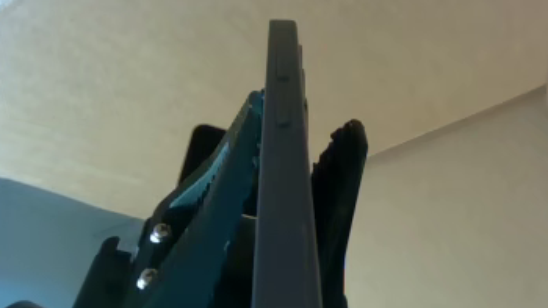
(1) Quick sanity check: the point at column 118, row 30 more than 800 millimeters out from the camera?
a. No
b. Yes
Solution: a
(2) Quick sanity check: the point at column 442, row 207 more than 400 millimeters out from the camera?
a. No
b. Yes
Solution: b
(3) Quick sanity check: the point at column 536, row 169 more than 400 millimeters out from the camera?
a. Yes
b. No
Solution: a
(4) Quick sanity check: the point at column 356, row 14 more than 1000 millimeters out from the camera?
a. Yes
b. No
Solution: b
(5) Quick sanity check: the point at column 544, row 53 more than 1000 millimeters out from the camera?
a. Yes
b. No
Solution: b
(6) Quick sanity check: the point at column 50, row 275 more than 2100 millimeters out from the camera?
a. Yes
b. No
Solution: a
